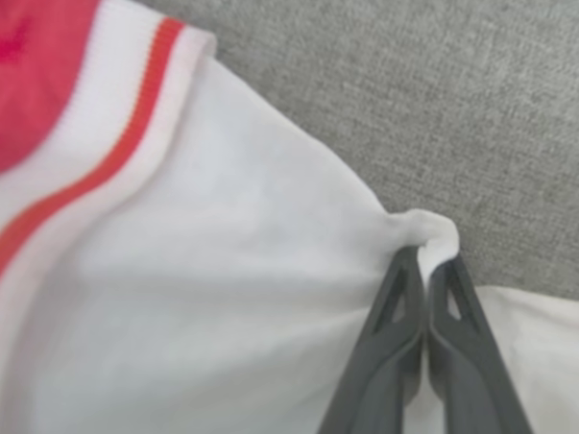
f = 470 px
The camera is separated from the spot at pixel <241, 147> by 0.09 meters.
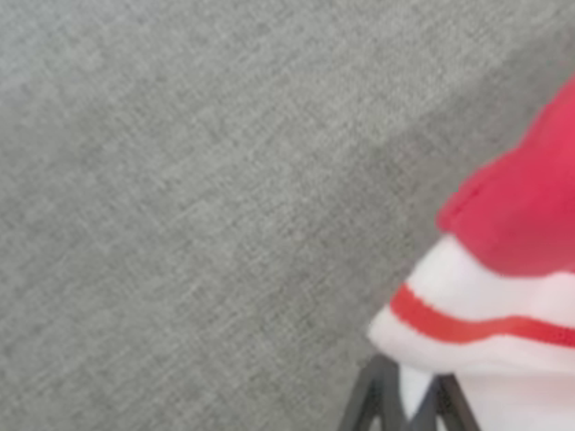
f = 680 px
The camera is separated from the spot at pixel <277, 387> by 0.14 meters.
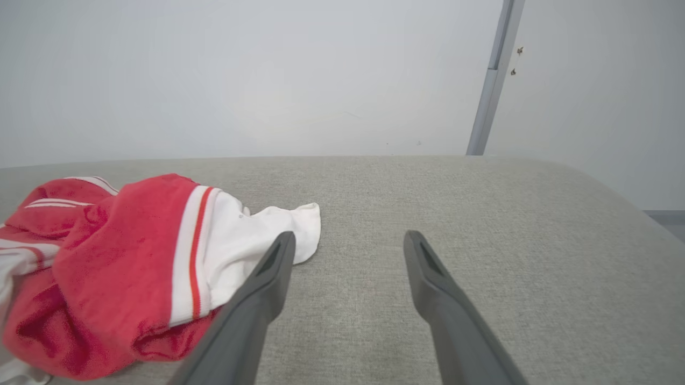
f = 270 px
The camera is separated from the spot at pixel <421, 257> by 0.09 meters.
